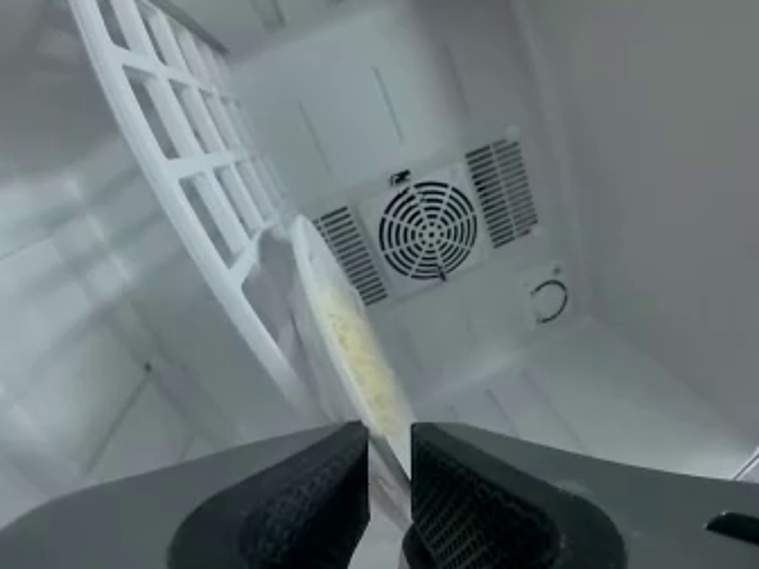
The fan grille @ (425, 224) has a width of 0.082 m.
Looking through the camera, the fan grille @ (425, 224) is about 0.261 m away.
